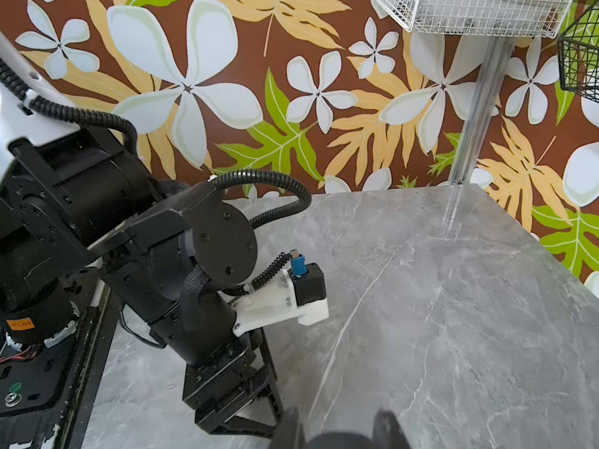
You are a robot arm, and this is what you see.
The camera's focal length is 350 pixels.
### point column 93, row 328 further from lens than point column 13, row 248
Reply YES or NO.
YES.

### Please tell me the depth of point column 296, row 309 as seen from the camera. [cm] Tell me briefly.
Estimated at 32.8 centimetres.

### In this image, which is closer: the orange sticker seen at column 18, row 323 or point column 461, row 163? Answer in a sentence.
The orange sticker seen at column 18, row 323 is closer to the camera.

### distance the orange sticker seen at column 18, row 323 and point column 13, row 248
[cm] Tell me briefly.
roughly 9.4 centimetres

